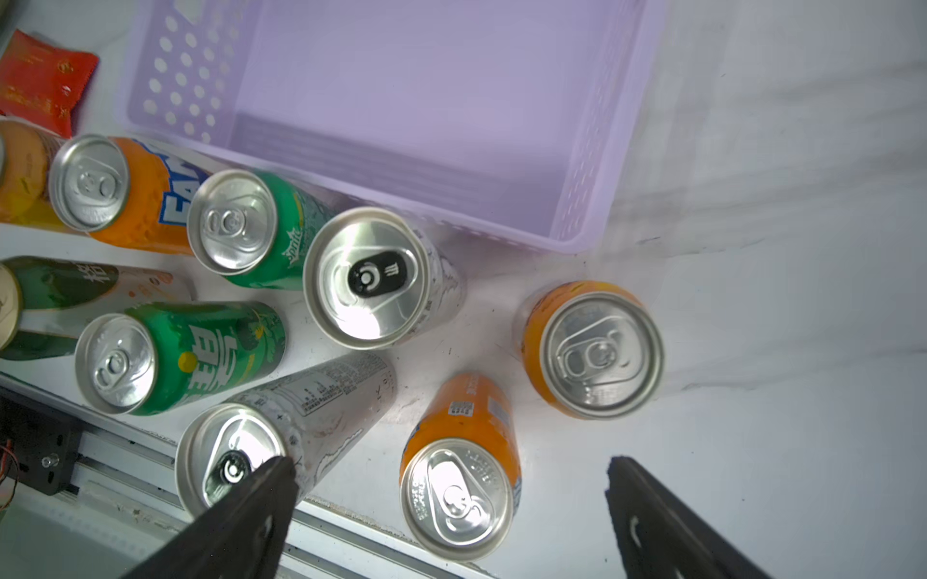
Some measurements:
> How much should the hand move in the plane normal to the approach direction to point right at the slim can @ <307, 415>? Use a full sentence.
To line the gripper up with the slim can @ <307, 415> in its own frame, it should move 2.7 inches left and 1.2 inches down.
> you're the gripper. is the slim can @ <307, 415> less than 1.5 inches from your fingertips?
No.
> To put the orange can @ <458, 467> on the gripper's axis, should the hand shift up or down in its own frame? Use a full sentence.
In gripper coordinates, pointing straight at the orange can @ <458, 467> requires the gripper to move down.
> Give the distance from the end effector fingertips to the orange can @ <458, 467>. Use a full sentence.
The Euclidean distance from the gripper fingertips to the orange can @ <458, 467> is 2.4 inches.
